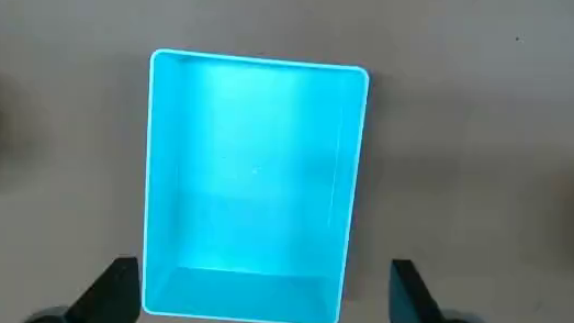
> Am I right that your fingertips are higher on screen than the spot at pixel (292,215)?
no
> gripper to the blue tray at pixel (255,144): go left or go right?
left
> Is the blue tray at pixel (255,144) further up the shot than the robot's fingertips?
yes
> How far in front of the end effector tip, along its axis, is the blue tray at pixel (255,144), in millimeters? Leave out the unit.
433
